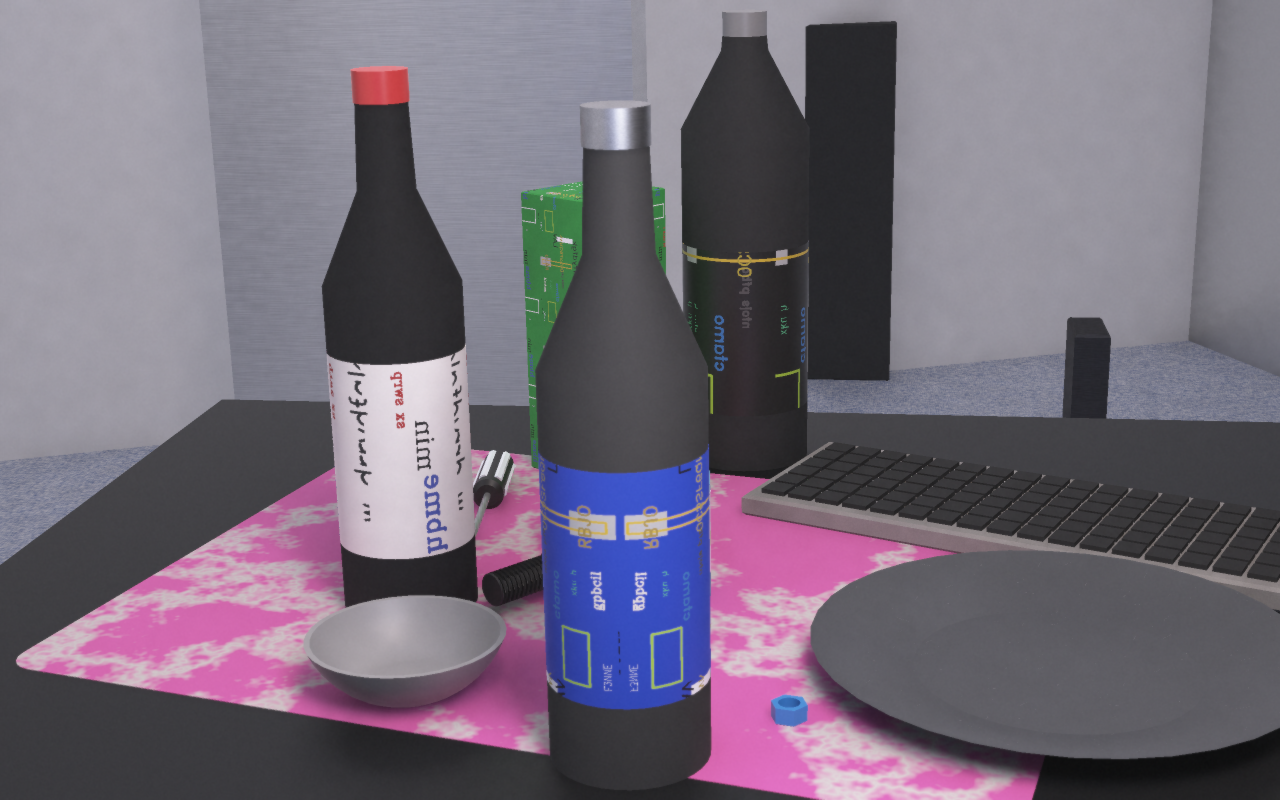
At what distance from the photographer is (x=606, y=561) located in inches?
29.13

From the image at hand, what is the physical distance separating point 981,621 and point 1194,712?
0.457ft

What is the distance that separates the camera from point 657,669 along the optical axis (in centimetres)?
75.6

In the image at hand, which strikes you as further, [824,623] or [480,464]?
[480,464]

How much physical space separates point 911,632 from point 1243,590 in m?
0.194

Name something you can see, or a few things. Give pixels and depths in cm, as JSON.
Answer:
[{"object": "bottle", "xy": [624, 489], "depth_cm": 73.0}, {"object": "screwdriver", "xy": [492, 482], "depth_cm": 112.2}]

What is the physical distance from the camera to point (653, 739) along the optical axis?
2.508ft

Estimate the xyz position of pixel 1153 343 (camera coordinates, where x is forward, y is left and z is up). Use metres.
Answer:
(4.483, -1.342, 0.148)

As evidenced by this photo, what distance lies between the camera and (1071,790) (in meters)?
0.763

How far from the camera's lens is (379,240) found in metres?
0.901

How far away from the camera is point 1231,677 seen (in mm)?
850

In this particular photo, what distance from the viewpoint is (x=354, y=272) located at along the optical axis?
35.55 inches

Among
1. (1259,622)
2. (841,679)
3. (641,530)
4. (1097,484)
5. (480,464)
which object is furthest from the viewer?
(480,464)

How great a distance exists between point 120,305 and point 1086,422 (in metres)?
2.830

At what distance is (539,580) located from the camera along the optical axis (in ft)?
3.177

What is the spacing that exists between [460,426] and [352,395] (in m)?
0.062

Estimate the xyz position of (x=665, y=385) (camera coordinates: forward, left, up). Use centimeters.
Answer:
(72.3, -1.1, 0.6)

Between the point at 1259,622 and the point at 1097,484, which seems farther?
the point at 1097,484
